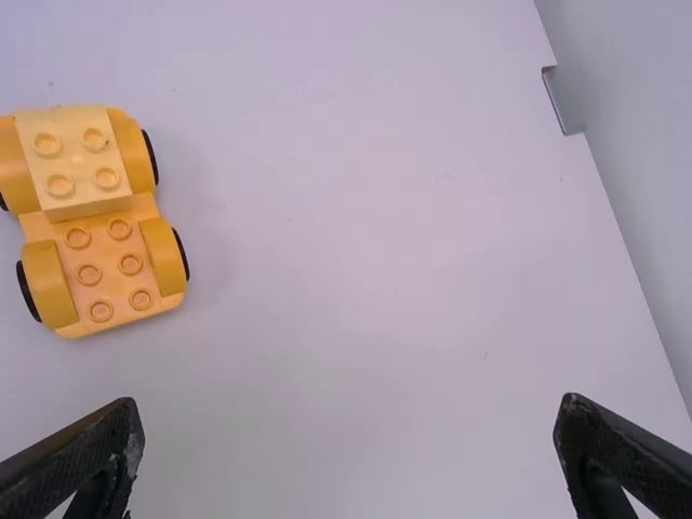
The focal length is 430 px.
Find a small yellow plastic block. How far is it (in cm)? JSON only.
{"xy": [78, 172], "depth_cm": 16.1}
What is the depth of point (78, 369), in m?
0.183
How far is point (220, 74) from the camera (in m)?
0.235
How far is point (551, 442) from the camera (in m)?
0.303
